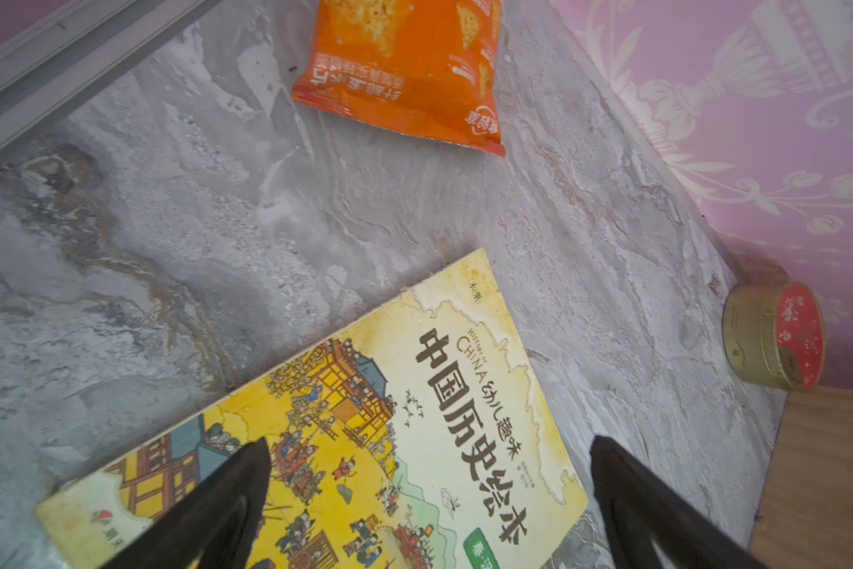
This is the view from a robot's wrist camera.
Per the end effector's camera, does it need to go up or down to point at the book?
Down in the wrist-cam view.
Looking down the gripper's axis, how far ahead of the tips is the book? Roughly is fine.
The book: 0.06 m.
